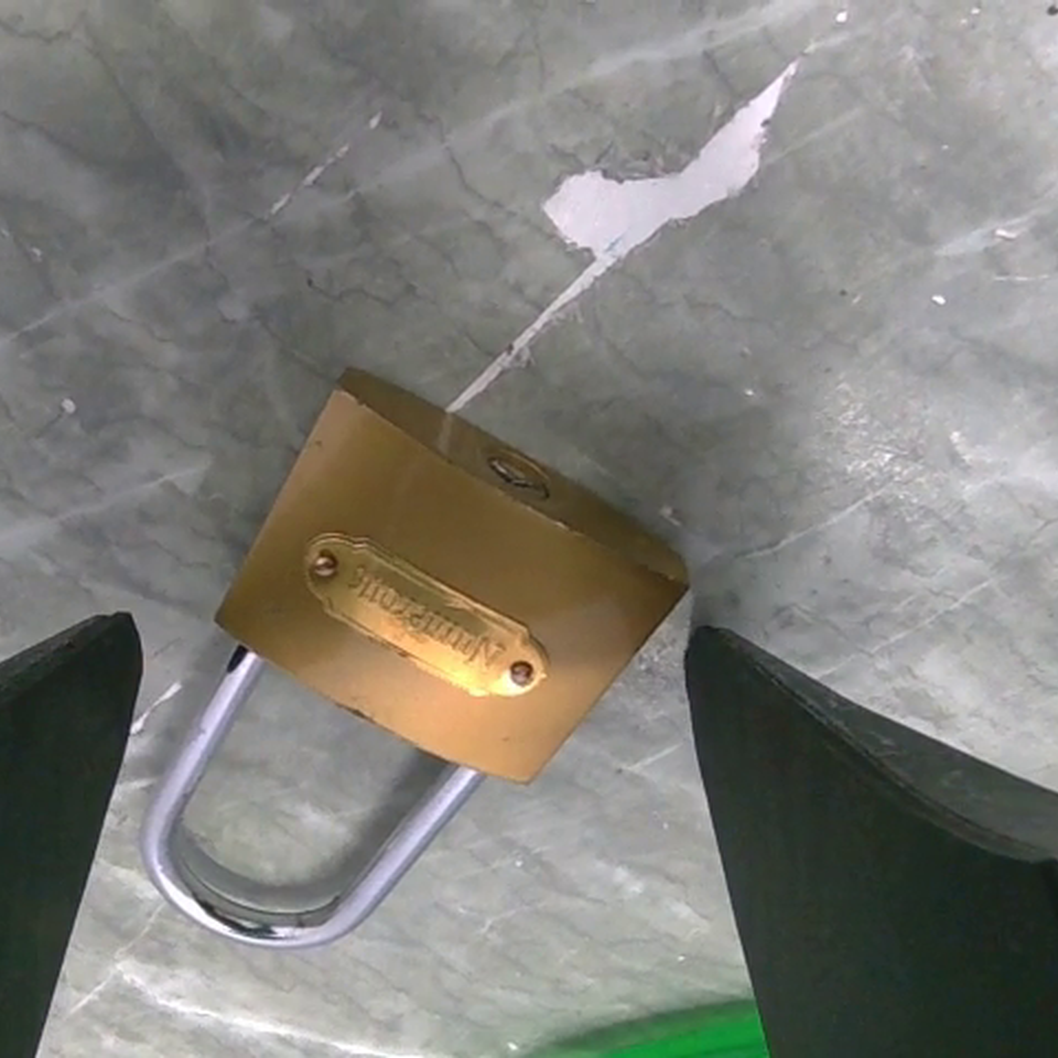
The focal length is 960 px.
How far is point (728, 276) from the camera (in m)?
0.126
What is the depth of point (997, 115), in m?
0.114
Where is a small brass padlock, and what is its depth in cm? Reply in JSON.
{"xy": [450, 589], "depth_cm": 13.5}
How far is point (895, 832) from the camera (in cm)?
8.2
